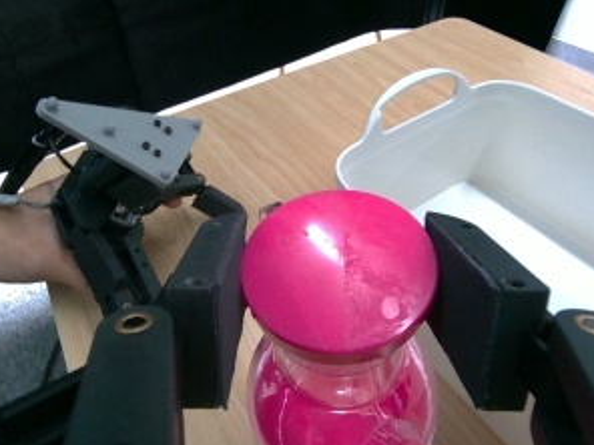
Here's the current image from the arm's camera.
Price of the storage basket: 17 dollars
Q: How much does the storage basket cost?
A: The storage basket costs 17 dollars.
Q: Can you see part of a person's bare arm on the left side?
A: Yes, on the left.
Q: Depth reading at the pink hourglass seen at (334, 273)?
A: 79 millimetres.
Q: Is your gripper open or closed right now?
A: My gripper is closed around a shiny pink object.
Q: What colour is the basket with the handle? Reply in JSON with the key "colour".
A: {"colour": "white"}
